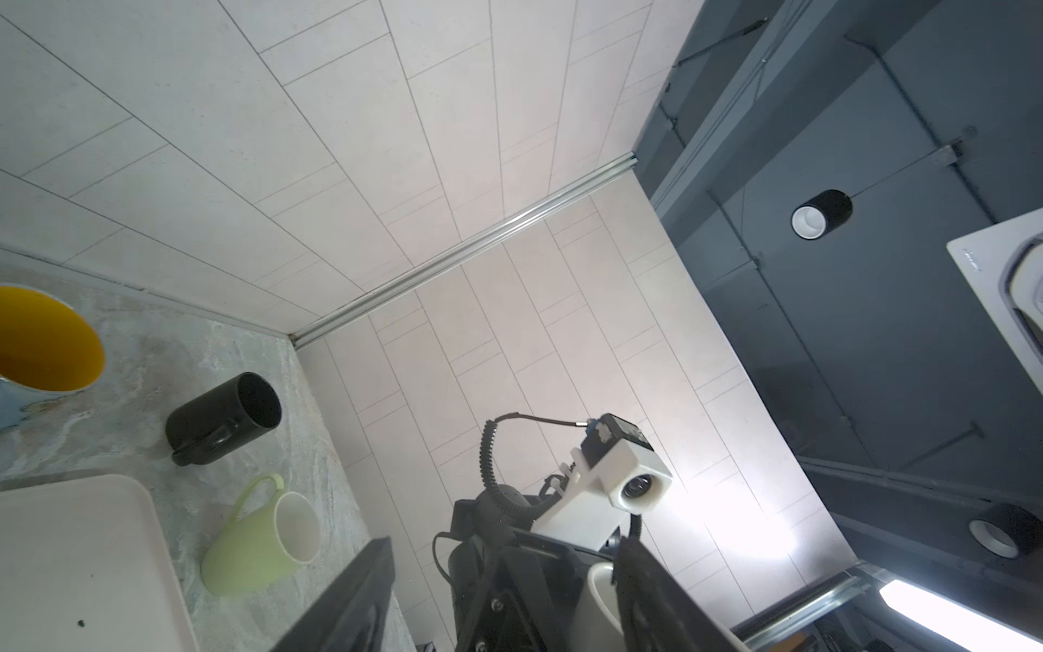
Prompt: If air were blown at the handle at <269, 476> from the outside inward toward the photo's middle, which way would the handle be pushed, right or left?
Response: right

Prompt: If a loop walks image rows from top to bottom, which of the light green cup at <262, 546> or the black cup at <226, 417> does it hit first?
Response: the black cup

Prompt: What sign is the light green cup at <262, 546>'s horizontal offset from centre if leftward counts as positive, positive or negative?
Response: positive

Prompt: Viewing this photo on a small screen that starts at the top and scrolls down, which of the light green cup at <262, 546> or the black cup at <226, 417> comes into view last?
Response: the light green cup

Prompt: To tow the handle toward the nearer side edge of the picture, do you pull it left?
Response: yes

